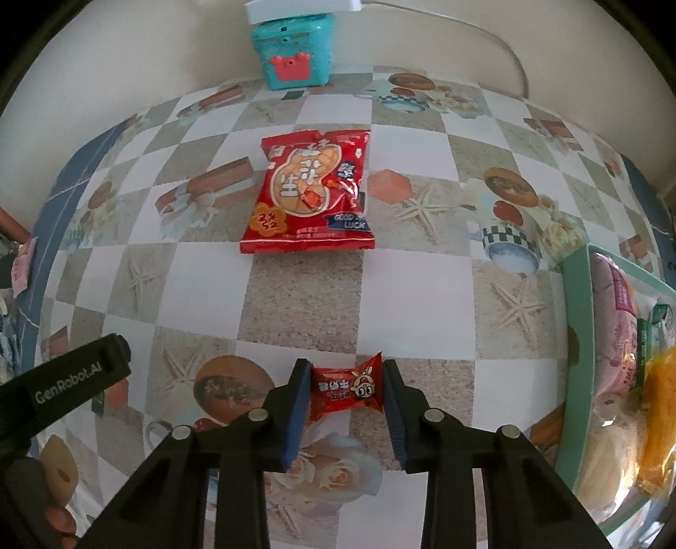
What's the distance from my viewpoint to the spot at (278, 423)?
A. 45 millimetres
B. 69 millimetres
B.
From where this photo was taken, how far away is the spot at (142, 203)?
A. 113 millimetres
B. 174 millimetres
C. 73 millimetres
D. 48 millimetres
B.
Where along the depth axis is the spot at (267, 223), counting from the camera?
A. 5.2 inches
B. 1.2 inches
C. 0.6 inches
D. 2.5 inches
A.
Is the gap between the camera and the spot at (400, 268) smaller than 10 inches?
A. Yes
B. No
A.
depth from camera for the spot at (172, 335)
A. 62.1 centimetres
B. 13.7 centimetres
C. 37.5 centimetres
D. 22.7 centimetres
B.
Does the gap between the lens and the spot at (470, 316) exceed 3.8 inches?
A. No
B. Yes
B.
